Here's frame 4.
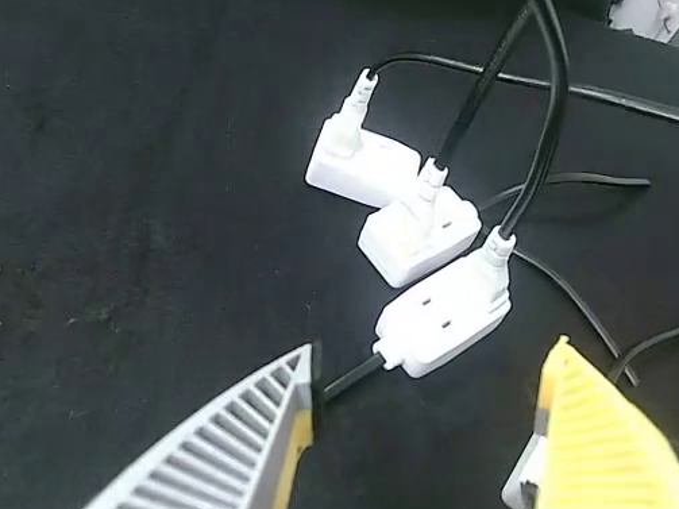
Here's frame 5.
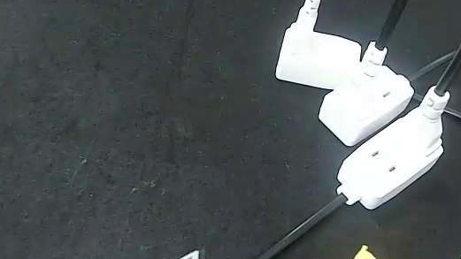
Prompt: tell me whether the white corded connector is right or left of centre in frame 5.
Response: right

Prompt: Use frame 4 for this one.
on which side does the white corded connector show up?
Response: right

